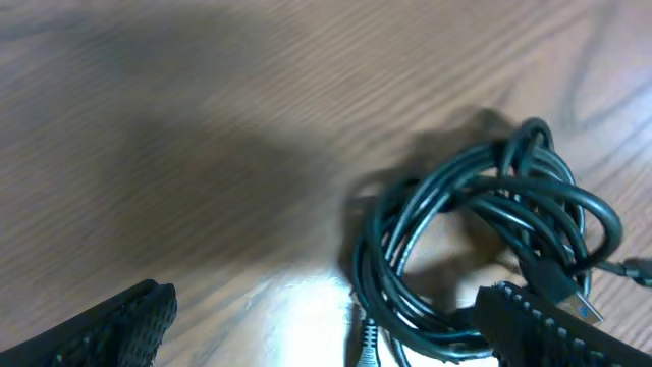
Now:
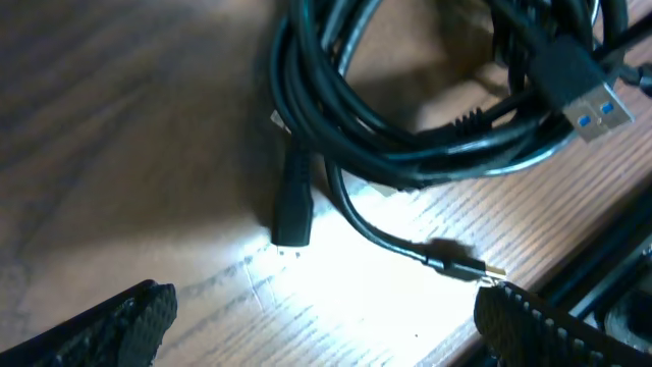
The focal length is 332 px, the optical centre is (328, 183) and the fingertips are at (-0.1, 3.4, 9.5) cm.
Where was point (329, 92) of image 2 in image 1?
[392, 290]
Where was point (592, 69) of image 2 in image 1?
[567, 283]
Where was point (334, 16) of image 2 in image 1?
[394, 240]
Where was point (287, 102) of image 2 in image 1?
[363, 290]
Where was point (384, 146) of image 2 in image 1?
[430, 325]
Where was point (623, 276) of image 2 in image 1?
out of view
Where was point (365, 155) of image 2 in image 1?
[415, 337]
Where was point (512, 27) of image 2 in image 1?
[512, 246]
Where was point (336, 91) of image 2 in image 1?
[397, 289]
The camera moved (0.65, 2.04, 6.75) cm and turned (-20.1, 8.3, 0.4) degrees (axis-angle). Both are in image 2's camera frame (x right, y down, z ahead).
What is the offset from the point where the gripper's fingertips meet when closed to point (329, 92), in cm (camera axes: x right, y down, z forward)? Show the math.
Same point in image 1: (392, 290)
Lens distortion: small
Corrected for the turn = (392, 290) rotated by (20.1, -8.3, -0.4) degrees = (341, 169)
Shift in y = 169 - 92 = 77 px
Pixels from centre = 169 - 183 = -14 px
Depth = (focal length · move down - pixels from centre · move ahead) / shift = (332 · 2.04 - (-14) · 6.75) / 77 = (677.28 - (-94.5)) / 77 = 771.78 / 77 = 10.0 cm
Right of the camera = (x - centre x) · depth / focal length = (329 - 328) · 10.0 / 332 = 0.0 cm
Down from the camera = (y - centre y) · depth / focal length = (92 - 183) · 10.0 / 332 = -2.7 cm
Offset = (right, down, depth) - fingertips = (0.0, -2.7, 10.0) - (-0.1, 3.4, 9.5) = (0.1, -6.1, 0.5) cm
Between the fingers? no
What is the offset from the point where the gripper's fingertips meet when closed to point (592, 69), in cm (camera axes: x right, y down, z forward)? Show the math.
Same point in image 1: (567, 283)
Lens distortion: small
Corrected for the turn = (567, 283) rotated by (20.1, -8.3, -0.4) degrees = (493, 159)
Shift in x = 493 - 592 = -99 px
Pixels from centre = 493 - 328 = 165 px
Depth = (focal length · move right - pixels from centre · move ahead) / shift = (332 · 0.65 - 165 · 6.75) / (-99) = (215.8 - 1113.75) / (-99) = -897.95 / (-99) = 9.1 cm
Right of the camera = (x - centre x) · depth / focal length = (592 - 328) · 9.1 / 332 = 7.2 cm
Down from the camera = (y - centre y) · depth / focal length = (69 - 183) · 9.1 / 332 = -3.1 cm
Offset = (right, down, depth) - fingertips = (7.2, -3.1, 9.1) - (-0.1, 3.4, 9.5) = (7.3, -6.5, -0.4) cm
Between the fingers? no
